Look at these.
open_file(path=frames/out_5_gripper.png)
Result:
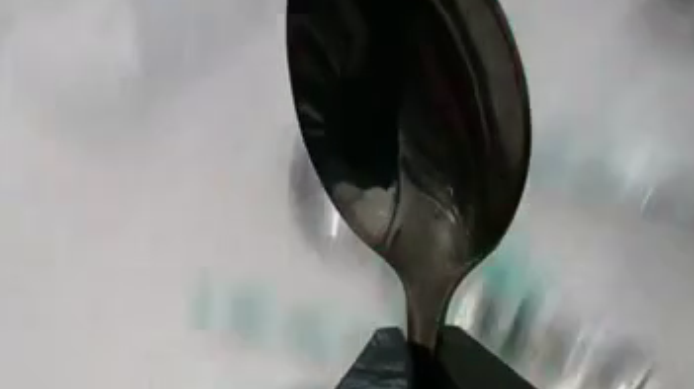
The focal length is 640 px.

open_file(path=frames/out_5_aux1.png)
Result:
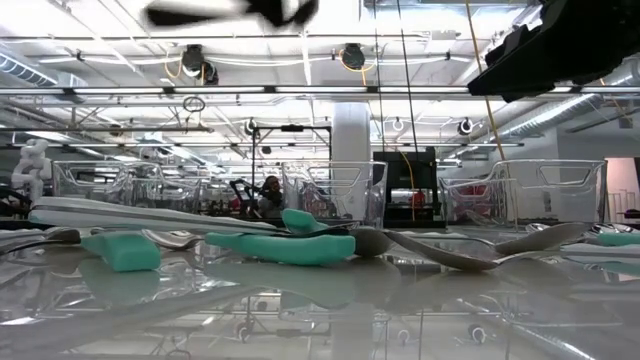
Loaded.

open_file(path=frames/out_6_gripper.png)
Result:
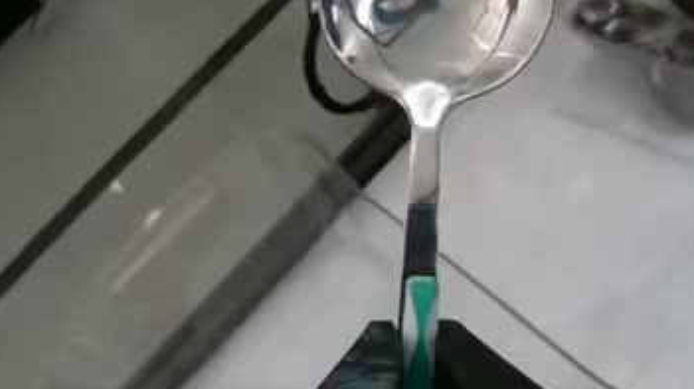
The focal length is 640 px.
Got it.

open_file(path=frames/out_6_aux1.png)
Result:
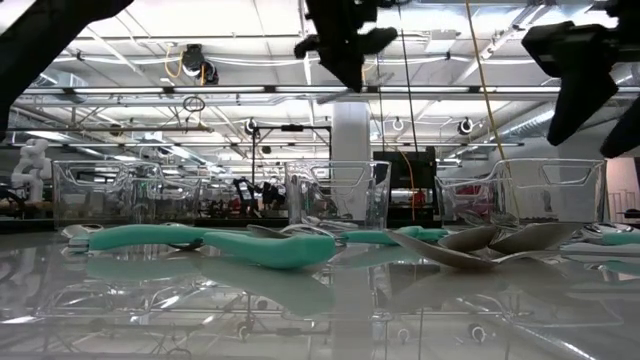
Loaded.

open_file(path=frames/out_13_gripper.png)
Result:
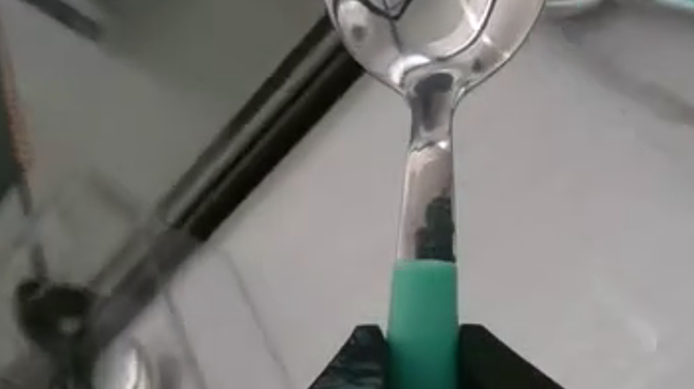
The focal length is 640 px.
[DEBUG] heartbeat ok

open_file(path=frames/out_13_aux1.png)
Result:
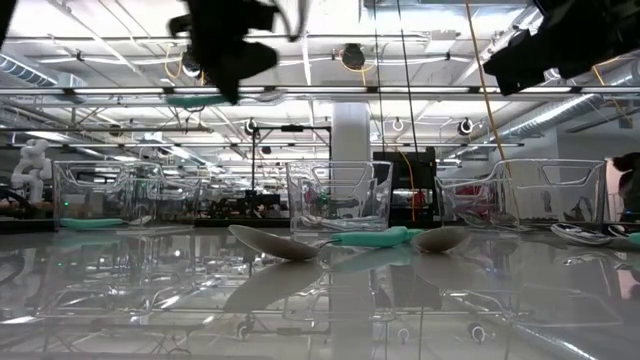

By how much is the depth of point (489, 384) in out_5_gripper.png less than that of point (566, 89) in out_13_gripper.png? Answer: 9.8 in
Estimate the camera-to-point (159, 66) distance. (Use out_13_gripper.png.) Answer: 91.8 in
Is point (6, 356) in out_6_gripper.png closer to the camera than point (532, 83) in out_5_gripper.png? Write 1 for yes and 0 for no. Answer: 0
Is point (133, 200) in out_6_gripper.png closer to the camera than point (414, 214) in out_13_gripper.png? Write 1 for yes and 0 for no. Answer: 0
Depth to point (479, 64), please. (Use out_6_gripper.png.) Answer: 4.1 in
